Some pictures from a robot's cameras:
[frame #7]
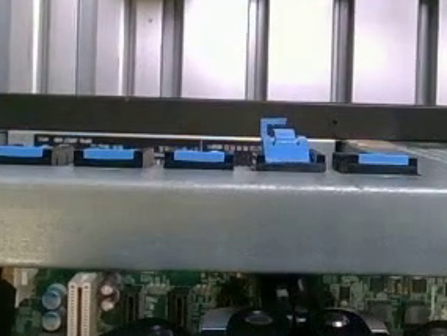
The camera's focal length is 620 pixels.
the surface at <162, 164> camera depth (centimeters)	13.7
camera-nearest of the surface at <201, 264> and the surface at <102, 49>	surface at <201, 264>
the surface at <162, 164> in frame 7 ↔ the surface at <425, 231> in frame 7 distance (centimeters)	5.7
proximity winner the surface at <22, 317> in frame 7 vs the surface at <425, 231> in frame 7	surface at <425, 231> in frame 7
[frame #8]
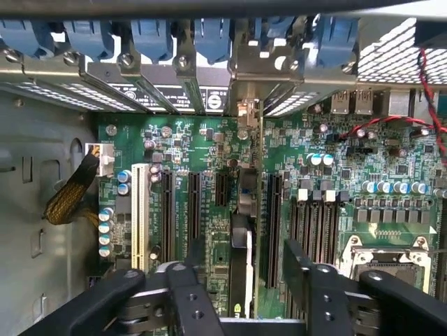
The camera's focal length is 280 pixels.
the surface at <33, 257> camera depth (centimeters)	15.0
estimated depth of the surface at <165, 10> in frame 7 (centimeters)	27.9
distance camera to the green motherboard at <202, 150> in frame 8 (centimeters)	21.3
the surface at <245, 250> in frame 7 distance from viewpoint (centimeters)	11.6
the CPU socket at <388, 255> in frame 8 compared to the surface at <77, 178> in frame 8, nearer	surface at <77, 178> in frame 8
